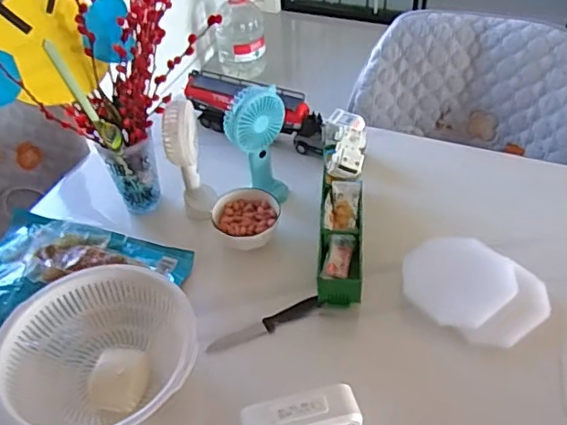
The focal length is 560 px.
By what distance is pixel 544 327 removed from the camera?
75.7 cm

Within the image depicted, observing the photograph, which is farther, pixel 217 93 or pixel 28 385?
pixel 217 93

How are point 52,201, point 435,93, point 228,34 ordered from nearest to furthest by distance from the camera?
1. point 52,201
2. point 435,93
3. point 228,34

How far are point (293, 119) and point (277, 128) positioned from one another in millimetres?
100

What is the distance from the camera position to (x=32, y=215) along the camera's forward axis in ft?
3.17

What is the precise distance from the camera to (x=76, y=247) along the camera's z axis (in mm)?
885

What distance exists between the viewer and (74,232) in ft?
3.00

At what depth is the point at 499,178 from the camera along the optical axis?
0.95 m

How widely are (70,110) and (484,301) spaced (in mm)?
635

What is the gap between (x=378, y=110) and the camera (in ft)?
3.83

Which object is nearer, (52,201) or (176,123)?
(176,123)

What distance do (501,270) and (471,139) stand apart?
0.46 m

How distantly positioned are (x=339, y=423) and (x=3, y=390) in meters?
0.40

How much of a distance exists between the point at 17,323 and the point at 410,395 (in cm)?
52.5

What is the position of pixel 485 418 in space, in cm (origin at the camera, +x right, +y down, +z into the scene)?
(24.8, 25.4, 68.6)

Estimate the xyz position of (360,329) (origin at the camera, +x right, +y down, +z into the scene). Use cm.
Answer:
(11.5, 17.6, 83.6)

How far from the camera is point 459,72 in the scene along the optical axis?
1.13m

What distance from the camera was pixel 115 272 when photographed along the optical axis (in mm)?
778

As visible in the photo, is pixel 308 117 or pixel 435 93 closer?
pixel 308 117

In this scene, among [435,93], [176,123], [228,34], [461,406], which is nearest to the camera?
[461,406]

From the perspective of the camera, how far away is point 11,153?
47.55 inches

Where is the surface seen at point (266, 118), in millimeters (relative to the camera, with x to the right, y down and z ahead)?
(-27, -148, 897)

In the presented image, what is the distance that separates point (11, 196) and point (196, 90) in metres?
0.48
